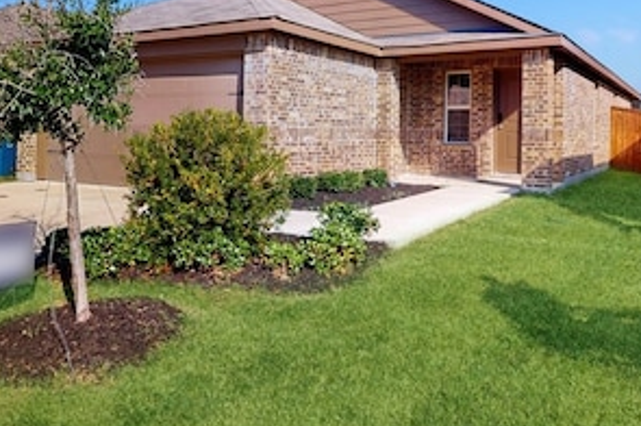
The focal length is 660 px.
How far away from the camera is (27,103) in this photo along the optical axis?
4.18m

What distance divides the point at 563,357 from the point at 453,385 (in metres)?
0.92

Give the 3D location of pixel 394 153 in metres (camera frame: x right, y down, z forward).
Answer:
(1.62, -1.42, 15.55)

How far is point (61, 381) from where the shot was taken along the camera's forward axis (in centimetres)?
404

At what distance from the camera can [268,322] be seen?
17.1ft

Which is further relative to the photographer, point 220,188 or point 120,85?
point 220,188

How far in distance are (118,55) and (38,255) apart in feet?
10.4

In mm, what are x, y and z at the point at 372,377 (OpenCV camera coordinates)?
(284, 979, 4279)

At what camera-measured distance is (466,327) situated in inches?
204

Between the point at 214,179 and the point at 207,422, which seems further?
the point at 214,179

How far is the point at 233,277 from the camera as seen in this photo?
6.33 metres

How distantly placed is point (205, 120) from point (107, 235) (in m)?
1.57

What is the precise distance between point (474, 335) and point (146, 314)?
241cm

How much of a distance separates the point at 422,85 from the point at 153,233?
10.8m

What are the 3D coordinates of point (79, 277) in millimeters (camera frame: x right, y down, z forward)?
(-1812, 486, 4787)

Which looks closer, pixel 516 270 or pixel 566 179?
pixel 516 270

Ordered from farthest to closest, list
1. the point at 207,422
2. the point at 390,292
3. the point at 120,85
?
the point at 390,292, the point at 120,85, the point at 207,422

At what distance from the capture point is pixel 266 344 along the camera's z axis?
4765mm

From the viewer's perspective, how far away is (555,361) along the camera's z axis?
4617mm

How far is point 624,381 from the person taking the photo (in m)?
4.36

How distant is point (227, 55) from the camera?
1149cm

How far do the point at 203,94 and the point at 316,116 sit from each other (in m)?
2.23

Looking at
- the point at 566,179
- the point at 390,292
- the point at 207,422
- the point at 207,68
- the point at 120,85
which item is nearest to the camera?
the point at 207,422
